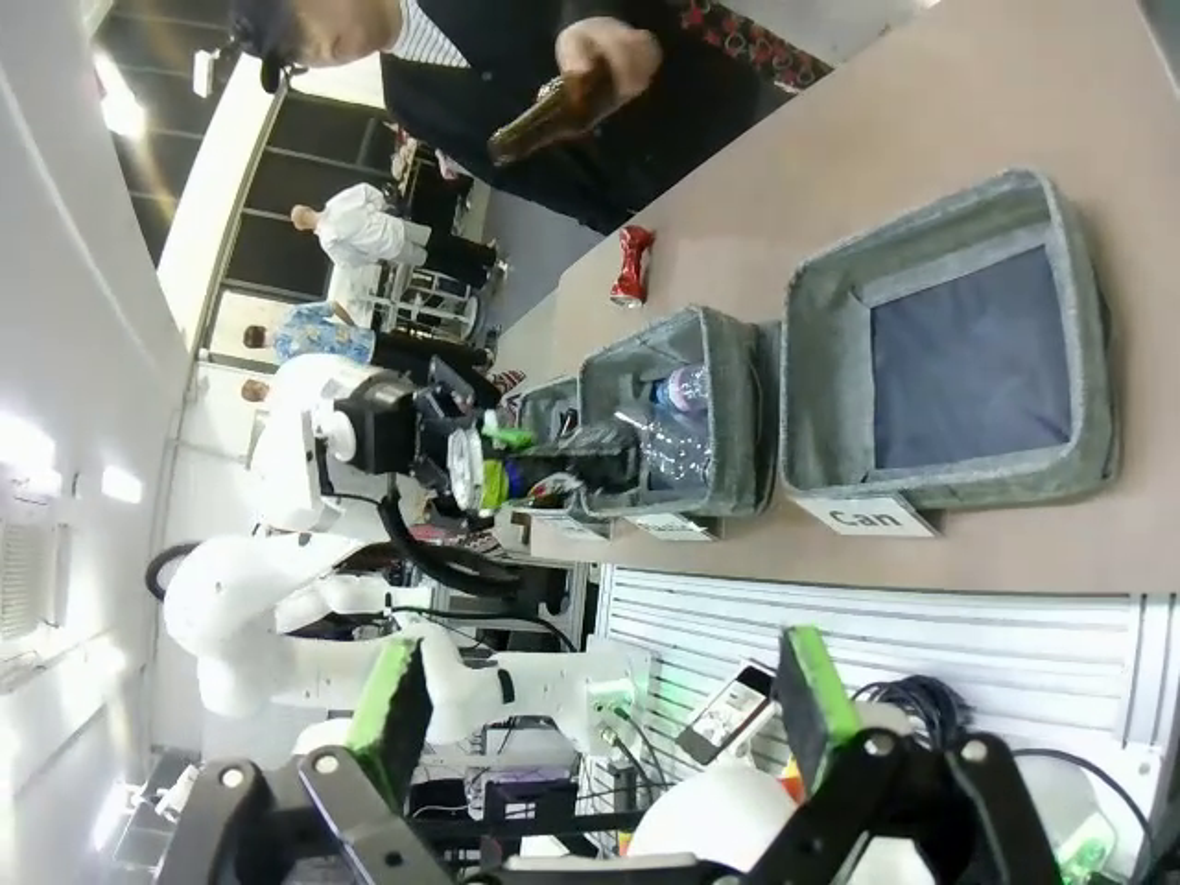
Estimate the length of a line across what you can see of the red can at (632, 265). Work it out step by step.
Actual size ≈ 13.0 cm
Opposite edges: (627, 305), (637, 226)
Size in the image = sqrt((637 - 627)^2 + (305 - 226)^2) = 80 px
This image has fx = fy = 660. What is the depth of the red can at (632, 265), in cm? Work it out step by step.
Distance = focal length * actual size / size in the image = 660 * 13.0 / 80 = 107.2 cm
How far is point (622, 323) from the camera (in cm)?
108.7
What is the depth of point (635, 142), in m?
1.02
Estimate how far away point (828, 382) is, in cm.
60.1
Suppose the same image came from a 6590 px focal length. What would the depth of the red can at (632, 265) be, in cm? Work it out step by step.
Distance = focal length * actual size / size in the image = 6590 * 13.0 / 80 = 1070.9 cm
